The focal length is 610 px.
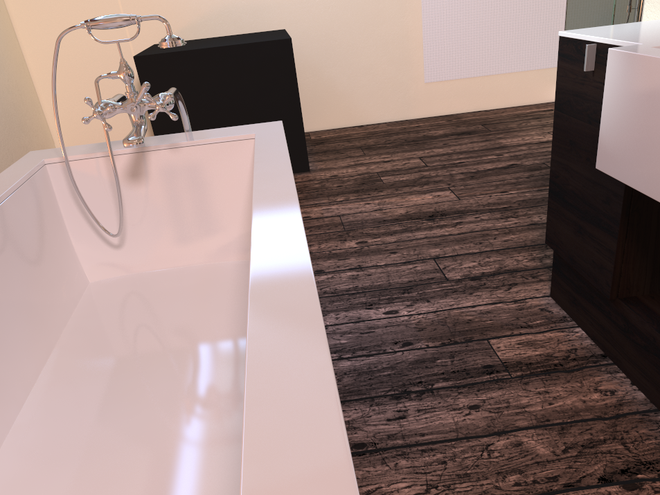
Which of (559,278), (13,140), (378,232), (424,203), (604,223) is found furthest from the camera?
(13,140)

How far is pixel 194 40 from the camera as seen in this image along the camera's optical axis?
13.3ft

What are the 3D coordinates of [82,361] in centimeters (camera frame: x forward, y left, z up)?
(145, 59, -27)

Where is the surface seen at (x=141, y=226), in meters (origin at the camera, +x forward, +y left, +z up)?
(1.88, 0.58, 0.06)

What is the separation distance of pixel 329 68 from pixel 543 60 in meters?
1.65

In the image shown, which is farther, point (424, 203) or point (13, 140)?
point (13, 140)

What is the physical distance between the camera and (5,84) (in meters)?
3.97

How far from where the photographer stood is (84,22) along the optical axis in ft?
5.04

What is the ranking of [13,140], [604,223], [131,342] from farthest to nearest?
[13,140] → [604,223] → [131,342]

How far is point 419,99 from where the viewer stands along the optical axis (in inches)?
189

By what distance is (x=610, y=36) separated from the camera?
4.99ft

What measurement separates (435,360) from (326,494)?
1.35m

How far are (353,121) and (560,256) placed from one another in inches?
123

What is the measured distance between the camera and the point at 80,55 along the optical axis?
440 cm

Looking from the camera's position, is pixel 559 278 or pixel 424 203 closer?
pixel 559 278

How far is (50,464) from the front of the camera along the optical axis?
1.13 metres

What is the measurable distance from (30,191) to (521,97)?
13.4 ft

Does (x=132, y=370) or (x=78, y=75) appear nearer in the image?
(x=132, y=370)

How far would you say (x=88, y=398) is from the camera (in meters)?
1.31

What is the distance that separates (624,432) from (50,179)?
1.71 meters

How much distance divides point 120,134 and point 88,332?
134 inches

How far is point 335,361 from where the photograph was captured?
187 cm

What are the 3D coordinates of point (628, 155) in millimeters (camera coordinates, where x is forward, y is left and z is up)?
(1318, -634, 195)
